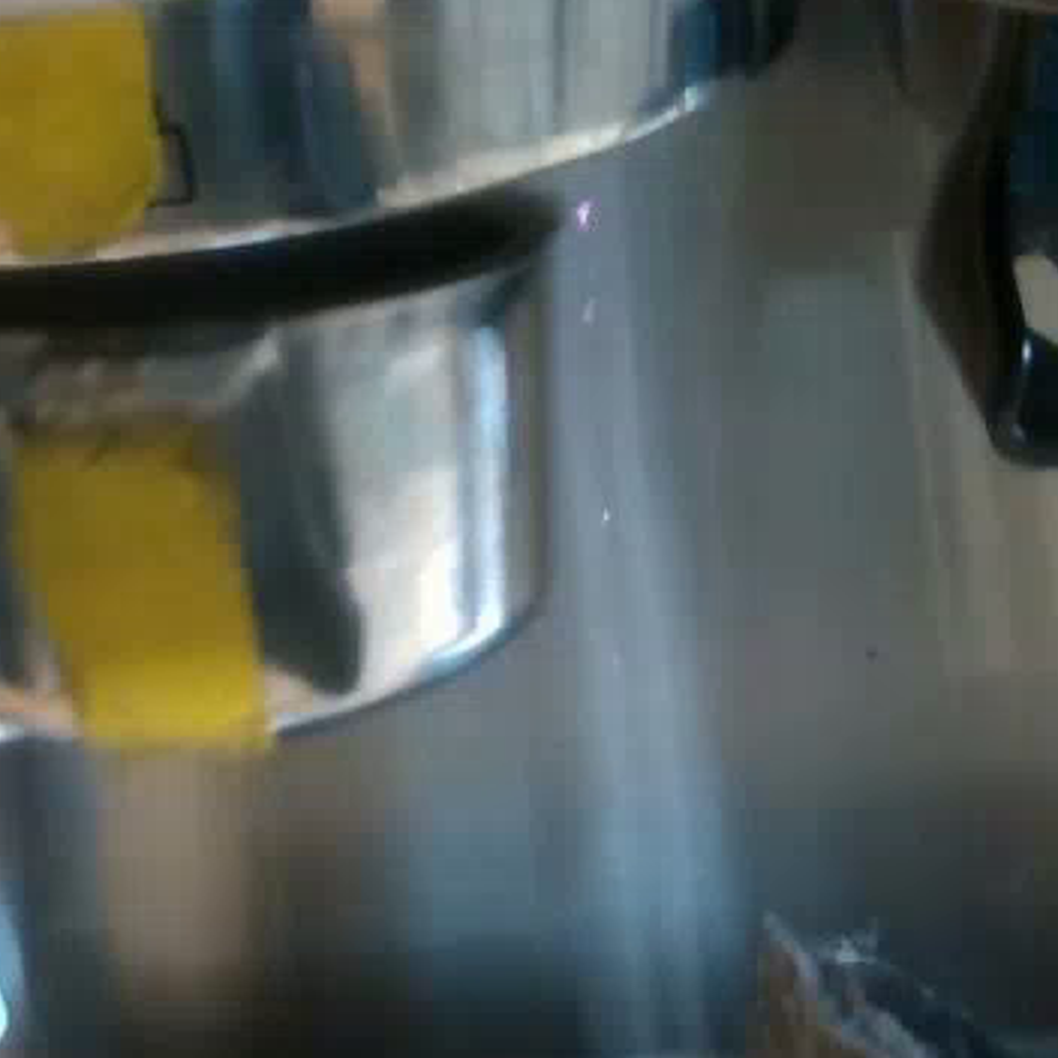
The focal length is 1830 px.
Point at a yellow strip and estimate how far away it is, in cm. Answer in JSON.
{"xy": [136, 608], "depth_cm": 14.2}
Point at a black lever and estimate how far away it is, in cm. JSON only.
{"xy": [1023, 353], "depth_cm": 14.2}
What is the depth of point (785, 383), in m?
0.222
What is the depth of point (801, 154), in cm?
21.3
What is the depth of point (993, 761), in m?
0.241
